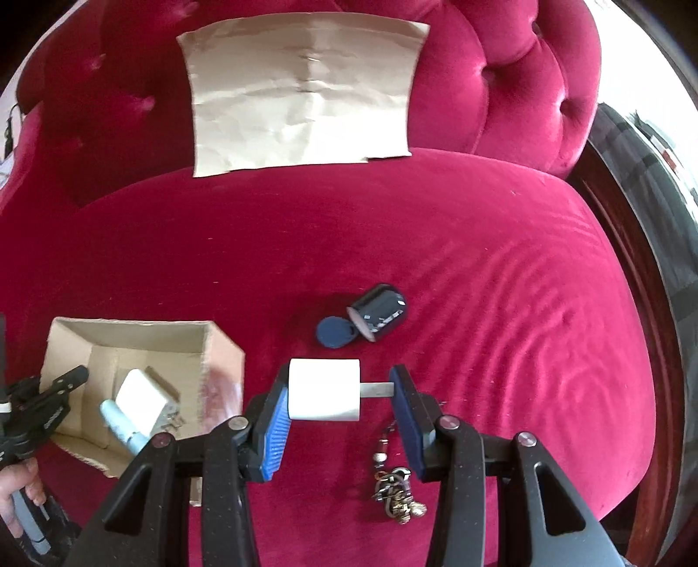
Which sits further from the lens, the crumpled brown paper sheet located at [305, 96] or the keychain located at [392, 488]? crumpled brown paper sheet
What distance is there between the blue tag located at [334, 332] and the black jar located at [380, 312]? Give it in cm. Leave out the unit. 4.6
What distance separates the blue tag located at [334, 332] from the camera? Give it in cm. Leave out the unit. 22.1
depth check: the box located at [131, 332] vs the small white plug adapter located at [325, 388], which is farther box
Find out if the black jar located at [380, 312] is farther than 30 centimetres from the camera Nope.
From the camera's point of view, is the point at [138, 165] more than 18 centimetres away? Yep.
